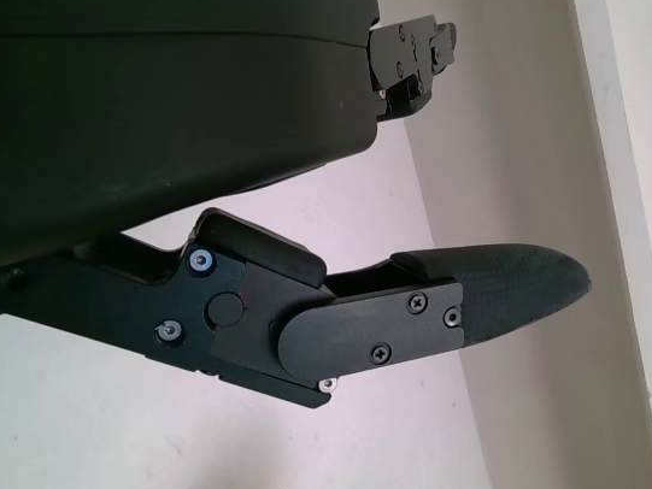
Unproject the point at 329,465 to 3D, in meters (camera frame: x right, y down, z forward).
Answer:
(0.003, 0.163, 0.344)

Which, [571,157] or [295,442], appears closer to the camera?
[295,442]

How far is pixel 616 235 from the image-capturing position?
49.6 cm

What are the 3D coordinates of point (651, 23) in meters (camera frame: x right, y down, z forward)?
(0.327, -0.222, 0.467)

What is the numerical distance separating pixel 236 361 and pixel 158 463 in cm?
16.8

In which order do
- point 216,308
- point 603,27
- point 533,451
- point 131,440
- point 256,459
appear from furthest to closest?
point 533,451 > point 603,27 > point 256,459 > point 131,440 > point 216,308

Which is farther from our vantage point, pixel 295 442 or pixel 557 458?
pixel 557 458

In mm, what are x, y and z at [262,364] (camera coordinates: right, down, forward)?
(-12, 22, 86)

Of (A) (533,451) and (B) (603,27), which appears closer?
(B) (603,27)

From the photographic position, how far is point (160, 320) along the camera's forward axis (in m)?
0.078

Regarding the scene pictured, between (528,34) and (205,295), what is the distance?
0.522 m

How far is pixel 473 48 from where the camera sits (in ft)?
1.681

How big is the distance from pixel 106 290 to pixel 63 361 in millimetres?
139

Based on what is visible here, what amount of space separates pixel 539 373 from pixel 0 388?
0.556 m

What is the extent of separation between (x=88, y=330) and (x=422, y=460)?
0.475m

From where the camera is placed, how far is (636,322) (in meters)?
0.500

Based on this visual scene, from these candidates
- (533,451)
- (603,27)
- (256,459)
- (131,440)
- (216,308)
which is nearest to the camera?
(216,308)

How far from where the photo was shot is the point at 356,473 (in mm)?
373

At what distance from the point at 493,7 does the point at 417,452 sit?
46.8cm

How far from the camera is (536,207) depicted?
1.724 ft

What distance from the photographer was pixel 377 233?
465 mm

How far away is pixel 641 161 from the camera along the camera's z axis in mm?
487

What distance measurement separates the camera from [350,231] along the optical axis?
0.418 meters
